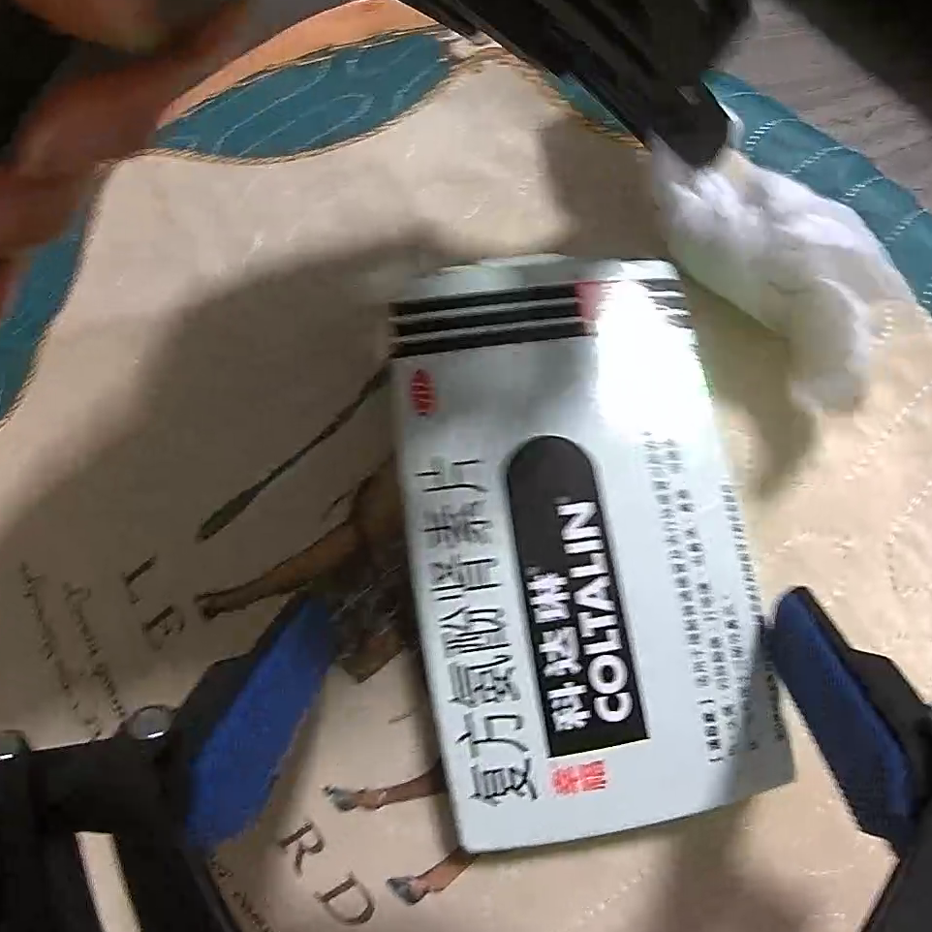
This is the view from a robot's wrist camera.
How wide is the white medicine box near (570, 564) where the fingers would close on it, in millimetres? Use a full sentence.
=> The white medicine box near (570, 564) is roughly 68 mm across.
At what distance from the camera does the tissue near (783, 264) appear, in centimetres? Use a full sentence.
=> From the lens, the tissue near (783, 264) is about 12.8 cm away.
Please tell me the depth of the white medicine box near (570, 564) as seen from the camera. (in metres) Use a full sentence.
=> In this image, the depth of the white medicine box near (570, 564) is roughly 0.114 m.
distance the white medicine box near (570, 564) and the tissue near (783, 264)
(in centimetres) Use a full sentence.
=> Measured in 3D, the distance from the white medicine box near (570, 564) to the tissue near (783, 264) is 8.4 cm.
